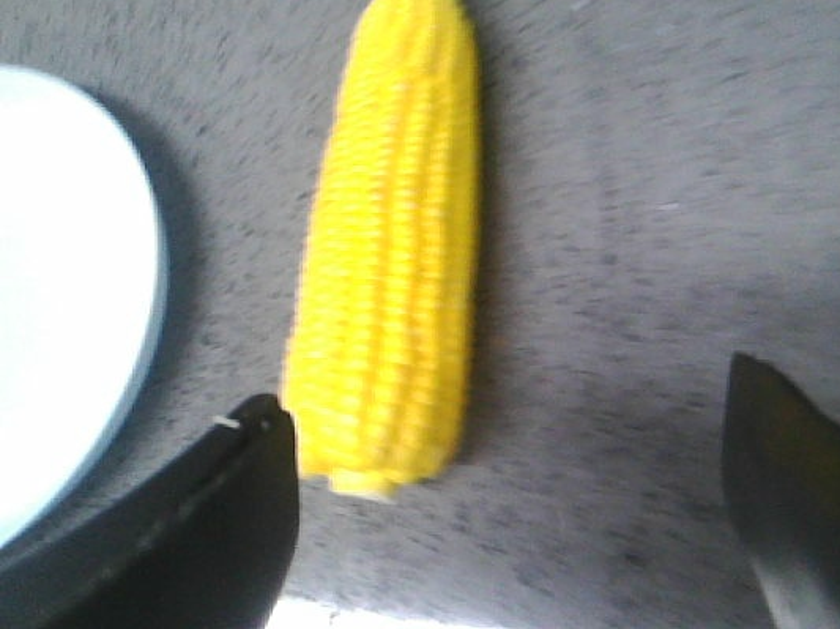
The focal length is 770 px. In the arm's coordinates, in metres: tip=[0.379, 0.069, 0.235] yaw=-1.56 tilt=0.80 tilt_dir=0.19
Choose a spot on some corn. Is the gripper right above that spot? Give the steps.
Corn: at (375, 368)
Where the gripper would land: (595, 510)
Gap right in the picture ≈ -0.050 m
Gap up in the picture ≈ 0.032 m
Picture right, in the arm's axes = (cos(yaw), sin(yaw)) = (cos(-1.56), sin(-1.56)) = (0.011, -1.000)
Picture up, in the arm's axes = (-sin(yaw), cos(yaw)) = (1.000, 0.011)
Move = gap right * picture right + gap up * picture up = -0.050 * (0.011, -1.000) + 0.032 * (1.000, 0.011) = (0.031, 0.050) m
New position = tip + move = (0.379, 0.069) + (0.031, 0.050) = (0.410, 0.119) m
Length of the move = sqrt(0.031^2 + 0.050^2) = 0.059 m
Lined up (within 0.02 m)? 0.059 >= 0.02, so no
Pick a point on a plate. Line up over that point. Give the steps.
Plate: at (82, 241)
Where the gripper would land: (595, 510)
Gap right in the picture ≈ -0.173 m
Gap up in the picture ≈ 0.094 m
Picture right, in the arm's axes = (cos(yaw), sin(yaw)) = (cos(-1.56), sin(-1.56)) = (0.011, -1.000)
Picture up, in the arm's axes = (-sin(yaw), cos(yaw)) = (1.000, 0.011)
Move = gap right * picture right + gap up * picture up = -0.173 * (0.011, -1.000) + 0.094 * (1.000, 0.011) = (0.092, 0.174) m
New position = tip + move = (0.379, 0.069) + (0.092, 0.174) = (0.471, 0.243) m
Length of the move = sqrt(0.092^2 + 0.174^2) = 0.197 m
Lined up before moving (within 0.02 m)? 0.197 >= 0.02, so no
